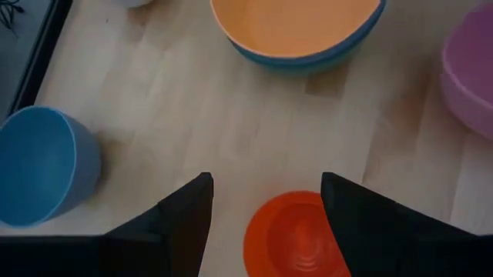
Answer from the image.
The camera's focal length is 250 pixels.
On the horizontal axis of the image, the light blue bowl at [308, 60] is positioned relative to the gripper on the right.
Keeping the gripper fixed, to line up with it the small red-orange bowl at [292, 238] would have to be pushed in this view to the left.
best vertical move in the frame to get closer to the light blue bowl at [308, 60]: up
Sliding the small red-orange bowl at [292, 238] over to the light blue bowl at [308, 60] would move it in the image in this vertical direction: up.
